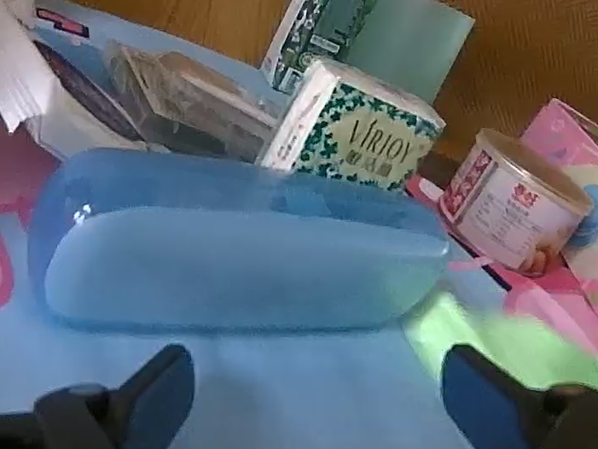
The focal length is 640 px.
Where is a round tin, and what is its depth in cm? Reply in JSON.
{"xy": [517, 204], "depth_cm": 35.0}
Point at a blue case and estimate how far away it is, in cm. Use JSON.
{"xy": [235, 255], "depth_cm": 17.2}
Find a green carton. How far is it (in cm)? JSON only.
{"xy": [338, 8], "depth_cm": 43.5}
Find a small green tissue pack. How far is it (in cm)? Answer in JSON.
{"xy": [355, 136], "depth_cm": 22.2}
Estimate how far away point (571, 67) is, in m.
0.585
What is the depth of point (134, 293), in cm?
16.4
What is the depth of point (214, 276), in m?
0.174
